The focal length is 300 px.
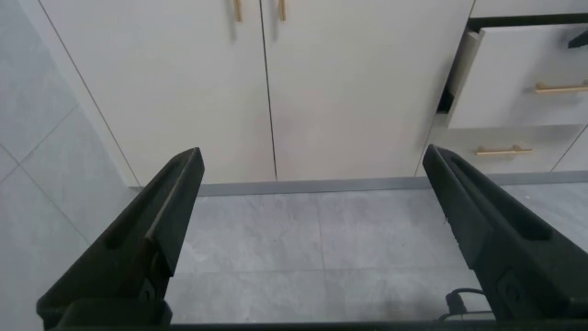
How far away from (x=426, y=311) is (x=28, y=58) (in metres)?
1.025

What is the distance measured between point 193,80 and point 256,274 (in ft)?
1.767

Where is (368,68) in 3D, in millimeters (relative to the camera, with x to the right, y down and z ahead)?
(168, -217, 655)

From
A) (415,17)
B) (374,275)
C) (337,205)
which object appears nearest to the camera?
(415,17)

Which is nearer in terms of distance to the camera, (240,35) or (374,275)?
(240,35)

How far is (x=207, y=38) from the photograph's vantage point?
610 mm

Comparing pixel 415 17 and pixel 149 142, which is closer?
pixel 415 17

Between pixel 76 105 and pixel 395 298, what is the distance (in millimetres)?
918

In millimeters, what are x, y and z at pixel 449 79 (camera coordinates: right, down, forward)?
(370, -206, 696)

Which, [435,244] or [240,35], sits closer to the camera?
[240,35]

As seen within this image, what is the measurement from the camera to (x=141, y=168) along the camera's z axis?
89.2cm

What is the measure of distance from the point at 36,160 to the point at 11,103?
0.391ft

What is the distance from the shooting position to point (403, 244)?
0.875 metres

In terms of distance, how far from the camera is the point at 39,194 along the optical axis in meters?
0.613

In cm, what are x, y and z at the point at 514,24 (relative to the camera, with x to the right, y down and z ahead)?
(44.8, -28.8, 59.4)

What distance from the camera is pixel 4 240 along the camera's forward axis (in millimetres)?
540

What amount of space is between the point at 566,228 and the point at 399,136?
597 millimetres

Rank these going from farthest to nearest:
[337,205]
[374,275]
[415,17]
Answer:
[337,205], [374,275], [415,17]

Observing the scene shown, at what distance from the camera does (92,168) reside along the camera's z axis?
2.540 feet

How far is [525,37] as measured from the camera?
1.981 ft

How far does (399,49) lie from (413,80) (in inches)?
3.54

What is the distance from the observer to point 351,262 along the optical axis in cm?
84.1

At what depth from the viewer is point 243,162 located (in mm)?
870
